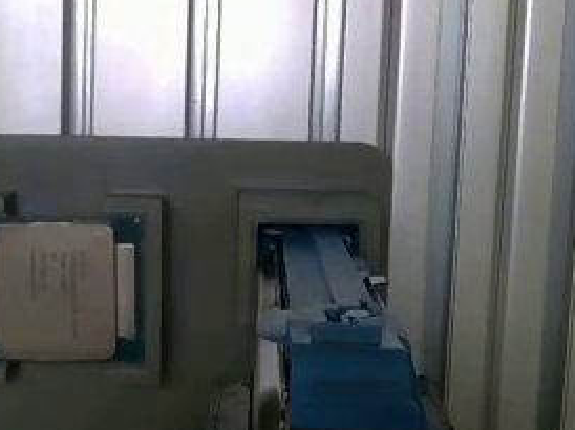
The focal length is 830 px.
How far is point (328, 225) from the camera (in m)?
0.243
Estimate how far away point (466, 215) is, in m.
0.268
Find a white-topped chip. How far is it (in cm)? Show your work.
Position in the image: (51, 269)
Edge pixels: (52, 223), (52, 359)
Apparent size = 359 − 223 = 136 px
True size ≈ 4.2 cm
Depth = focal length × true size / apparent size = 830 × 4.2 / 136 = 25.6 cm
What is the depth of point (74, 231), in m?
0.245
